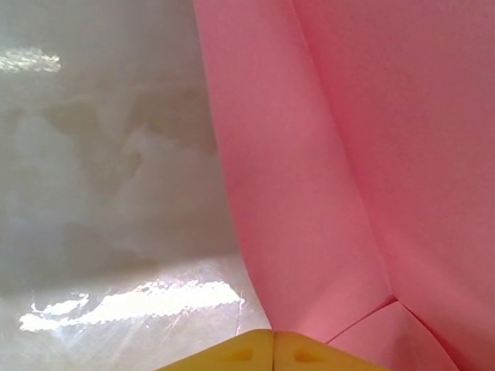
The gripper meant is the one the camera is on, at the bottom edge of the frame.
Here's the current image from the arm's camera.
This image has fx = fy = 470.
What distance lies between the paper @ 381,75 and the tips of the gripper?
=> 6.2 cm, roughly.
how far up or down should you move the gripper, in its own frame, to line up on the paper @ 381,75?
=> You'd move 4.8 cm up.
